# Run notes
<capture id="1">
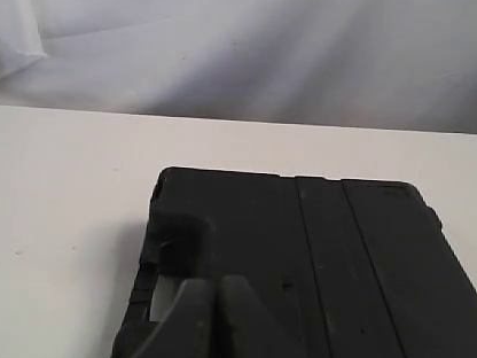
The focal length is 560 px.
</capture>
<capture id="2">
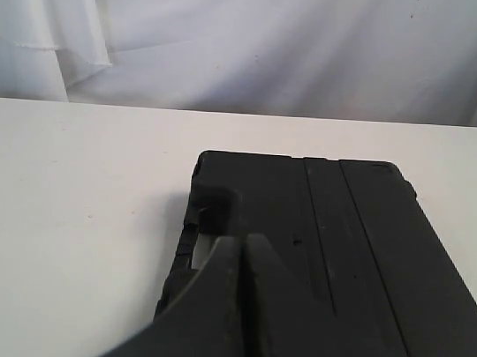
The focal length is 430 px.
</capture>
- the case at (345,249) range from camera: 33 centimeters
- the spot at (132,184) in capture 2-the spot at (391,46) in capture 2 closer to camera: The spot at (132,184) in capture 2
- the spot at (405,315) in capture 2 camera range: 28 centimeters
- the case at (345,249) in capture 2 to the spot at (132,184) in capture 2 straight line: 27 centimeters
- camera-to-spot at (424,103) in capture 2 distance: 87 centimeters
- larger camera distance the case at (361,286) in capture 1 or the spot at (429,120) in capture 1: The spot at (429,120) in capture 1
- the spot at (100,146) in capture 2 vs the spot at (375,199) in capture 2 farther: The spot at (100,146) in capture 2
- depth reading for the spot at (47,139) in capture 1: 61 centimeters
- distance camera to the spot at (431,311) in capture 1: 33 centimeters
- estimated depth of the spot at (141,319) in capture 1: 33 centimeters
